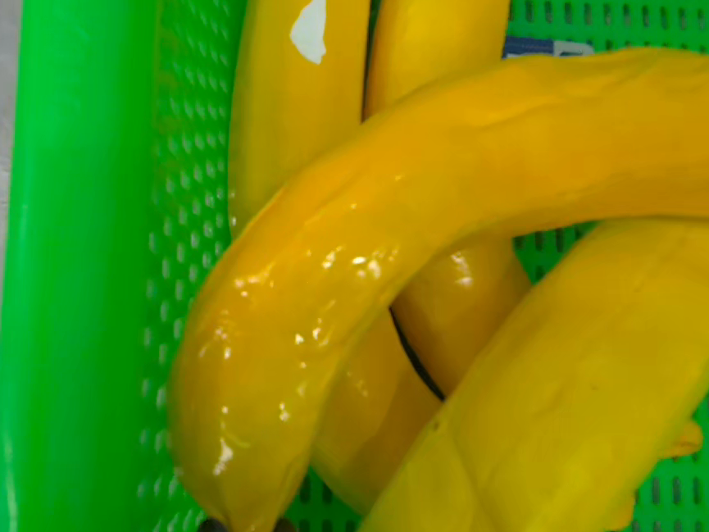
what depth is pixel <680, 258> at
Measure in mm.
130 mm

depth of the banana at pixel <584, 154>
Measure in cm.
10.9 cm

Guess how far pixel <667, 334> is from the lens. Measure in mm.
126 mm

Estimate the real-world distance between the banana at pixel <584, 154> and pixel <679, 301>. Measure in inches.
1.6 in

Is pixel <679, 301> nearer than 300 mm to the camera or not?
Yes

